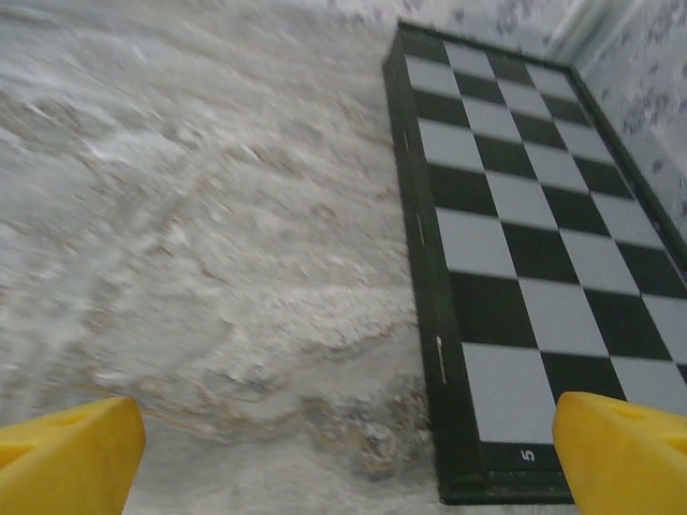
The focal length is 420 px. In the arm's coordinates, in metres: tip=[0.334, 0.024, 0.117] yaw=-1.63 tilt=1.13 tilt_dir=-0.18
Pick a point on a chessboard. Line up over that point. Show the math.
Chessboard: pixel (537, 247)
Spot straight below the gripper: (290, 495)
Offset right in the image: about 0.124 m
Offset up in the image: about 0.120 m
Image right, in the arm's axes = (cos(yaw), sin(yaw)) = (cos(-1.63), sin(-1.63)) = (-0.059, -0.998)
Image up, in the arm's axes = (-sin(yaw), cos(yaw)) = (0.998, -0.059)
Move = offset right * image right + offset up * image up = 0.124 * (-0.059, -0.998) + 0.120 * (0.998, -0.059) = (0.112, -0.131) m
Target = tip + move = (0.334, 0.024) + (0.112, -0.131) = (0.446, -0.107) m
Distance to move = sqrt(0.112^2 + (-0.131)^2) = 0.172 m
Already lined up (within 0.02 m)? 0.172 >= 0.02, so no
